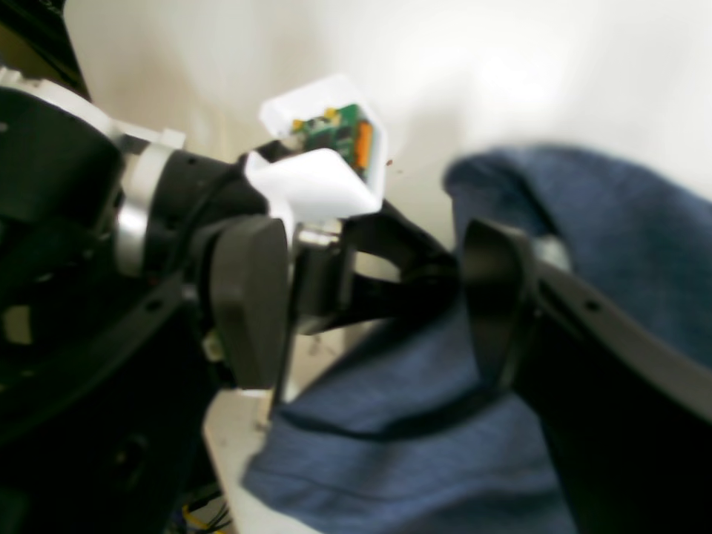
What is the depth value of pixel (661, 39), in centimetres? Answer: Around 23.9 cm.
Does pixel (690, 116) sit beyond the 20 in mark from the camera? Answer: No.
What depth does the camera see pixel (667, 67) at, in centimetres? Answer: Around 23.4 cm.
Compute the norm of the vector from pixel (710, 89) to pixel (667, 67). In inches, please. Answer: Around 1.1 in.
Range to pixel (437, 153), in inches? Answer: Around 11.0 in.
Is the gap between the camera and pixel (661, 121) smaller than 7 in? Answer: No.
